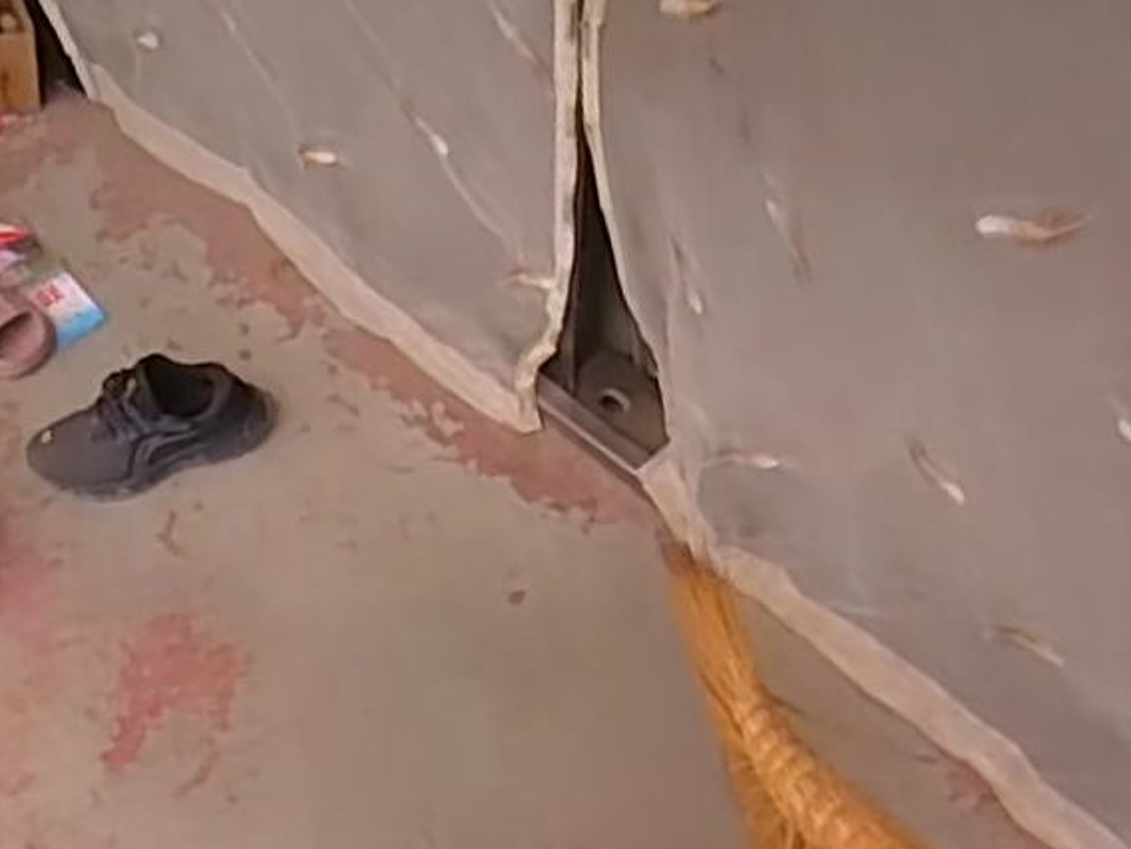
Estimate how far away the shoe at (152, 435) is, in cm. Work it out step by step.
Edges: (29, 465), (254, 384)
Actual size across the view: about 28.0 cm
Size in pixels = sqrt((254 - 29)^2 + (465 - 384)^2) = 239 px
Focal length: about 1370 px
Depth = focal length * actual size / size in pixels = 1370 * 28.0 / 239 = 160.5 cm
